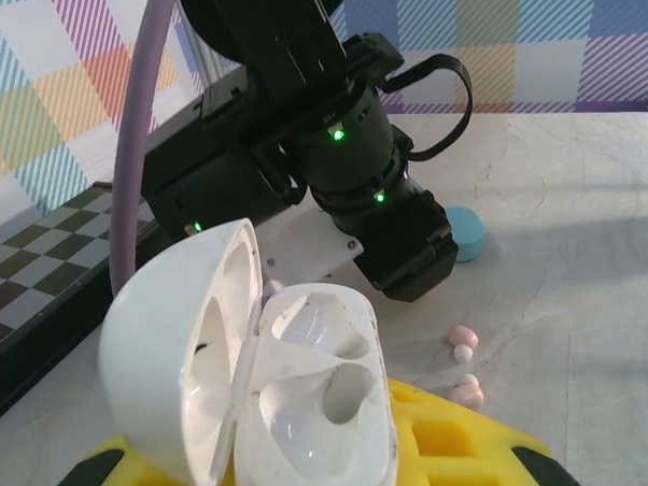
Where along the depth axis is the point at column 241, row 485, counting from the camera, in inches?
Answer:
approx. 1.9 inches
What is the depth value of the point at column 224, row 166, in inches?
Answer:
approx. 8.0 inches
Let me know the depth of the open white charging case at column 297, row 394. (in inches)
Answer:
approx. 2.3 inches
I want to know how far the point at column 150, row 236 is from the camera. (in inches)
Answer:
approx. 17.0 inches
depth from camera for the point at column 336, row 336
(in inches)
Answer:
approx. 2.8 inches
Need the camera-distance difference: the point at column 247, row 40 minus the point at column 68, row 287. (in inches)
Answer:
approx. -8.8 inches
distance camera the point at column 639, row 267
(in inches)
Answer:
approx. 13.3 inches
